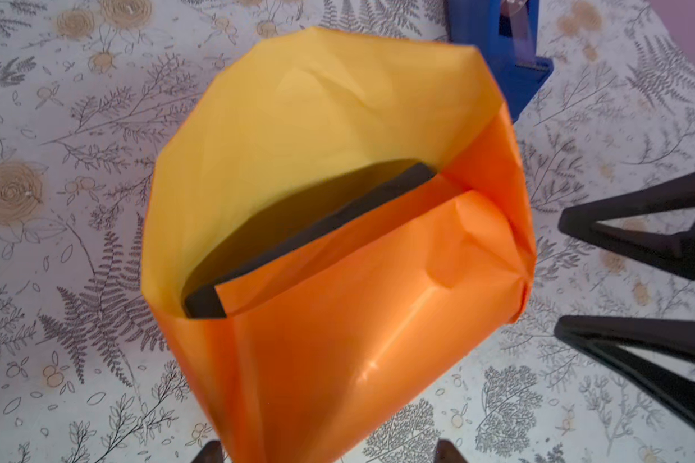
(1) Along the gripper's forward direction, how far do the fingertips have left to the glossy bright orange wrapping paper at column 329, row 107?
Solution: Close to 8.9 centimetres.
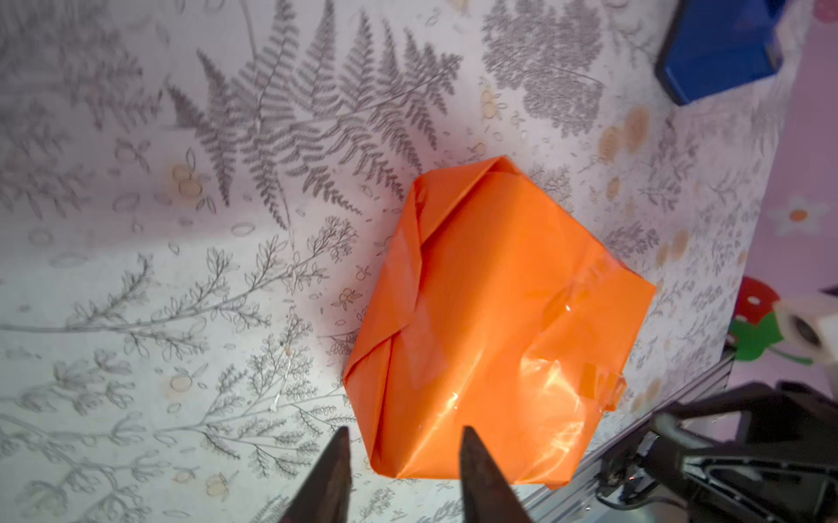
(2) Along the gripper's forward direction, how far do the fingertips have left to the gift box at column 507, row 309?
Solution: Close to 4.5 centimetres.
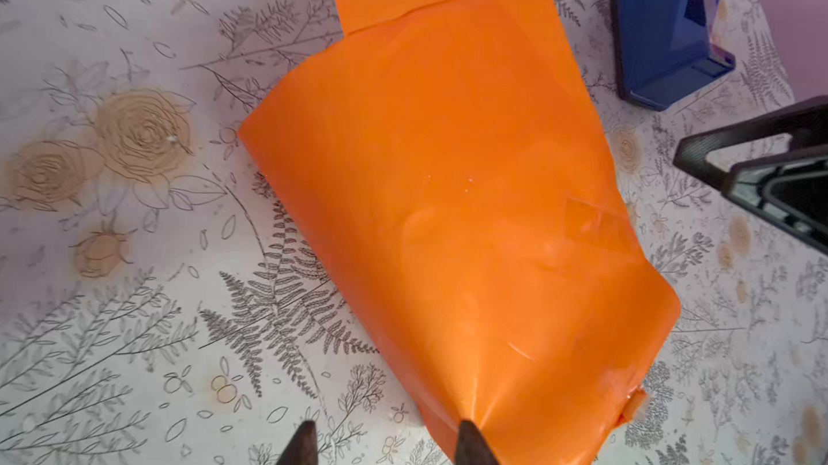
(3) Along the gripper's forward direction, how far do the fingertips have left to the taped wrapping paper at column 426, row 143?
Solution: Close to 8.3 centimetres.
